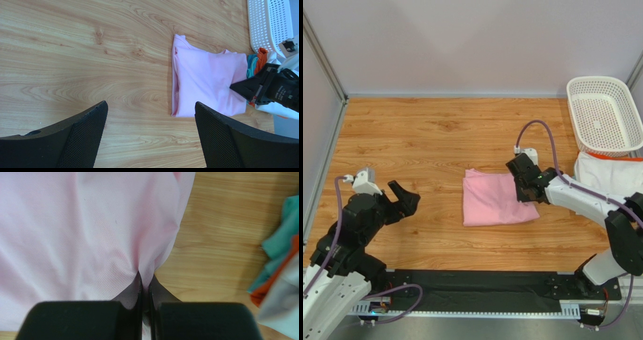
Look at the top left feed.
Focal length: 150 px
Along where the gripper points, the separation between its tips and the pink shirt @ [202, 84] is 19 cm.
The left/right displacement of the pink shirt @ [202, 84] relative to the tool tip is 14 cm to the right.
